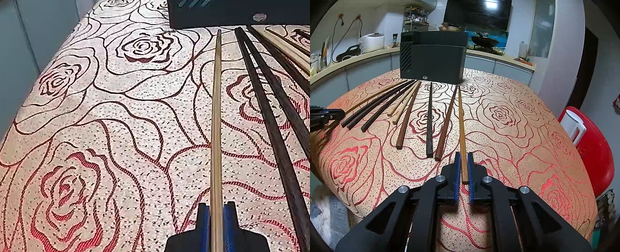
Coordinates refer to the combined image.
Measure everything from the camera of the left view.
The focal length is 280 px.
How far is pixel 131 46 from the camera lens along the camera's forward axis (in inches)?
11.26

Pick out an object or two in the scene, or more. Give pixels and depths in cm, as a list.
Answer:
- pale bamboo chopstick [216, 133]: 16.9 cm
- tablecloth [104, 124]: 19.5 cm

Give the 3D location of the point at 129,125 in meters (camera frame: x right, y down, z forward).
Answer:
(-0.017, -0.001, 0.190)

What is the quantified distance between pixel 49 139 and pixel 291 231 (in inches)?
6.55

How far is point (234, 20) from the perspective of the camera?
0.978ft

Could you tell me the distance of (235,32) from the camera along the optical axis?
0.912 ft

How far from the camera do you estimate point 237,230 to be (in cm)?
9.4

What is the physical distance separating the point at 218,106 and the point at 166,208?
86mm

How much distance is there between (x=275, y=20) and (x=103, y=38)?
0.206 m

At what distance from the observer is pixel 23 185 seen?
0.164 meters

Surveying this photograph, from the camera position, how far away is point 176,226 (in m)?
0.127

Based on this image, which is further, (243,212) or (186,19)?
(186,19)

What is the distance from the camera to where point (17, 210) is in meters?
0.149

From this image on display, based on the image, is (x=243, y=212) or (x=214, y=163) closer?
(x=243, y=212)

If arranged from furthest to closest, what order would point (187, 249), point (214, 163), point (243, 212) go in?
point (214, 163) > point (243, 212) > point (187, 249)

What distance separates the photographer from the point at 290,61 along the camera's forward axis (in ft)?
0.740

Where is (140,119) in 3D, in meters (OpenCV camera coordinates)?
(-0.010, -0.004, 0.192)
